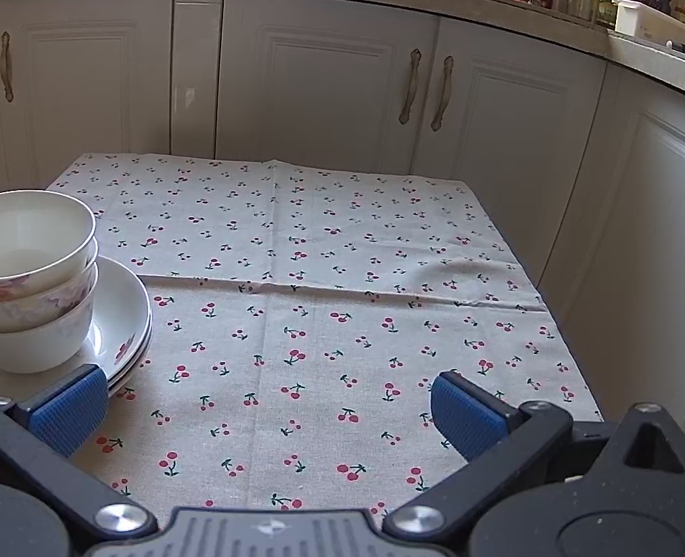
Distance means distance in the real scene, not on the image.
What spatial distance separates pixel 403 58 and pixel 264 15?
256mm

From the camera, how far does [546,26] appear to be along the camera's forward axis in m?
0.765

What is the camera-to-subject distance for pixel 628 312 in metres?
0.812

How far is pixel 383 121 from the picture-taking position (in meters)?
0.898

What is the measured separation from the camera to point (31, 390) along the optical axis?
0.269 meters

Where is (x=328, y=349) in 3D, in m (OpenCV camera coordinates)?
(-0.010, 0.054, 0.384)

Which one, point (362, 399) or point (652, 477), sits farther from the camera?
point (362, 399)

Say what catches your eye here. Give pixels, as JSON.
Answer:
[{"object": "bowls", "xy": [15, 266]}]

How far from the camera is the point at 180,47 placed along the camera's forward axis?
0.781 metres

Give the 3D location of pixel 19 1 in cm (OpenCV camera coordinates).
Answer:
(-57.2, -50.9, 67.5)

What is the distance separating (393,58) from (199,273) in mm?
593

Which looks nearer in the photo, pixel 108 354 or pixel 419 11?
pixel 108 354

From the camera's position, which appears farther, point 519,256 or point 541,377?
point 519,256

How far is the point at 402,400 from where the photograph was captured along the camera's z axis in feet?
1.150

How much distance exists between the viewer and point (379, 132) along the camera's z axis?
0.910m

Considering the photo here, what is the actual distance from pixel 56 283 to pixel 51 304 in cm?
1.3

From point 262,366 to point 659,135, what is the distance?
2.551 feet

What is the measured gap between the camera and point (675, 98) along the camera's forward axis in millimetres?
668
